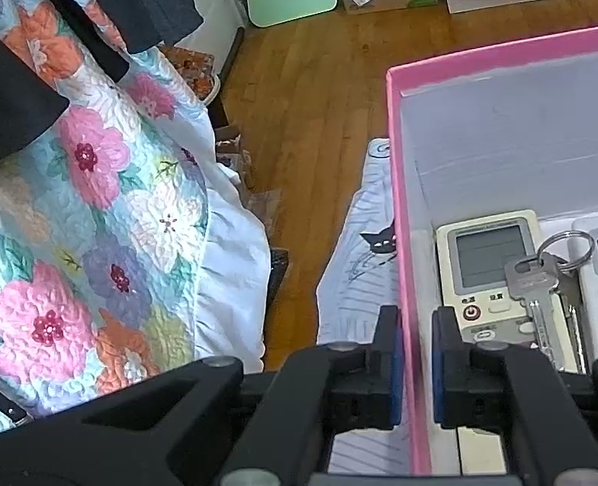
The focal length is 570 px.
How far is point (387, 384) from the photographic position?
96 millimetres

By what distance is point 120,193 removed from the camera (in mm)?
899

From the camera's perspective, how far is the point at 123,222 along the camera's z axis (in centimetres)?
90.1

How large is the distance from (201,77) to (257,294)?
2.288ft

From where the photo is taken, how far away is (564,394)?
0.08 metres

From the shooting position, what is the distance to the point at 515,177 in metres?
0.24

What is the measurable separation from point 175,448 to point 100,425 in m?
0.01

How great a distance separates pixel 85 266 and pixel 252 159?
889mm

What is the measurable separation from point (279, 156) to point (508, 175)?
4.496 ft

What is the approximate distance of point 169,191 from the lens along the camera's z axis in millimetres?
950

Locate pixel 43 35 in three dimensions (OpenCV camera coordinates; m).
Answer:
(-0.404, -0.298, 0.768)

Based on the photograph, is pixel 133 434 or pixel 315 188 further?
pixel 315 188

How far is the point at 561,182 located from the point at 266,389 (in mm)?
205

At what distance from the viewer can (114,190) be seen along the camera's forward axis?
0.89 m

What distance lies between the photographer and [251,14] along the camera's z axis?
2.22 meters

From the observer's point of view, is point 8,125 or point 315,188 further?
point 315,188

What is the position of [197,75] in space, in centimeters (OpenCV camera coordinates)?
(-28.7, -44.4, 148.3)

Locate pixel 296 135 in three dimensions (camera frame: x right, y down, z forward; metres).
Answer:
(-0.011, -0.309, 1.632)

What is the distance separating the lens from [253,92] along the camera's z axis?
188.0 centimetres

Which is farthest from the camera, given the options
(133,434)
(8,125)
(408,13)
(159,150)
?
(408,13)

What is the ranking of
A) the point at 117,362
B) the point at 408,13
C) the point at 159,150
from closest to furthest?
the point at 117,362 < the point at 159,150 < the point at 408,13

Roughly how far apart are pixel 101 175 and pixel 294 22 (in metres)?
1.53

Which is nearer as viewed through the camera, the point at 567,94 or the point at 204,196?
the point at 567,94
